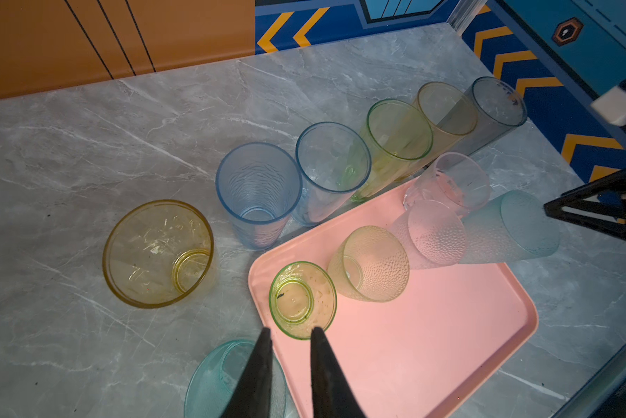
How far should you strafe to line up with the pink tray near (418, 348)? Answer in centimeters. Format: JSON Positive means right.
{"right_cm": 17.3}
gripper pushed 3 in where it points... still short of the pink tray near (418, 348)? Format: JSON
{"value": true}
